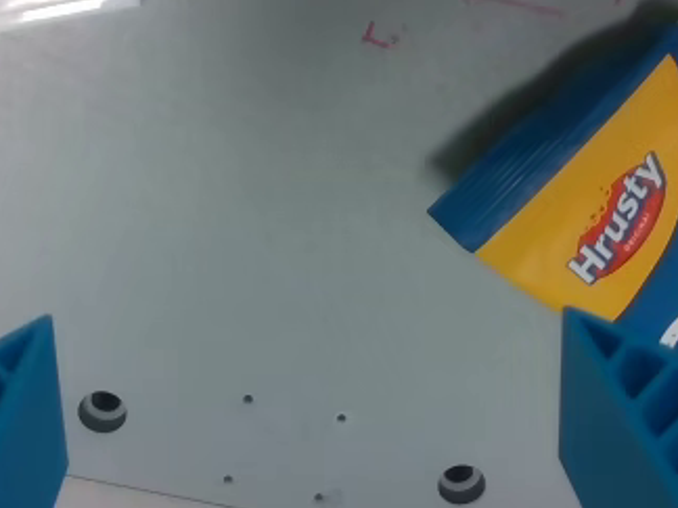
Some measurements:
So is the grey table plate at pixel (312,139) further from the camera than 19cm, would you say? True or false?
True.
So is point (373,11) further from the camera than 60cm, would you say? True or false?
False.
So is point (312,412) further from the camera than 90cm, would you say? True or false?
False.
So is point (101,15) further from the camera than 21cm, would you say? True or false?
True.
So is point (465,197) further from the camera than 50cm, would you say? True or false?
False.
